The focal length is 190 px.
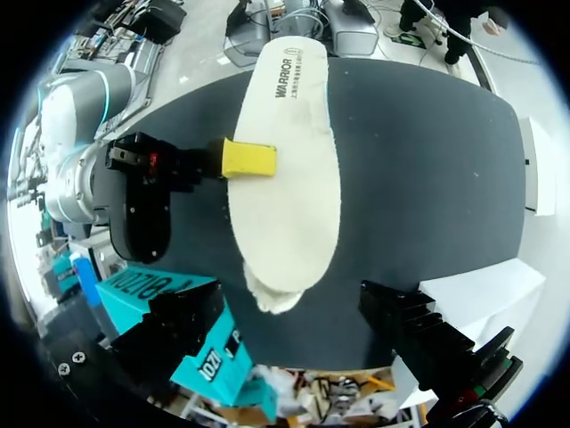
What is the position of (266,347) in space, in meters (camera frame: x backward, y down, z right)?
(-0.379, 0.310, -0.058)

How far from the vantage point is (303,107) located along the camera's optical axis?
12.9cm

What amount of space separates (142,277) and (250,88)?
48.0cm

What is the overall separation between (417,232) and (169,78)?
6.121 feet

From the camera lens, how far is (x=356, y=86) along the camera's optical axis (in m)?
0.235

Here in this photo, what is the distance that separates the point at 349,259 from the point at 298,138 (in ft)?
0.750

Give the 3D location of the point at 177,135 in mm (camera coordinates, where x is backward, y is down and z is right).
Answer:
(-308, -171, -231)

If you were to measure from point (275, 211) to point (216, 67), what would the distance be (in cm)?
141.6

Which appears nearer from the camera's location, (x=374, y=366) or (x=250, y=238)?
(x=250, y=238)

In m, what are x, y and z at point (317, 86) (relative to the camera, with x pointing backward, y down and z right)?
(-0.127, -0.110, 0.022)

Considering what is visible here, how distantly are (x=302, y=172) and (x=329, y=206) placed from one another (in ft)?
0.102

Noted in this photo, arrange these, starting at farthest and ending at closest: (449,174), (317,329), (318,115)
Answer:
(317,329), (449,174), (318,115)

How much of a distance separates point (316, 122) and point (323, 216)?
0.234 ft

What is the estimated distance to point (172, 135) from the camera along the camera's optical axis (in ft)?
1.018

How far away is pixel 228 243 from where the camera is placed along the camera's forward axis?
332 millimetres

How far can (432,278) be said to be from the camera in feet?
0.899

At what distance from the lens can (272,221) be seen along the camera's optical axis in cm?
13.6

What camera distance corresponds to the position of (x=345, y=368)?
358mm

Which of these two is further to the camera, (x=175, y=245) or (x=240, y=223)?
(x=175, y=245)

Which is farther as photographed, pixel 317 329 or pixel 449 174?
pixel 317 329

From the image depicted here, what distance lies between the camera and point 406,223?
0.875 ft

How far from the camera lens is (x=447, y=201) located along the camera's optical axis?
0.797 ft

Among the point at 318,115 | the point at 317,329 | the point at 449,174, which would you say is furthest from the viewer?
the point at 317,329
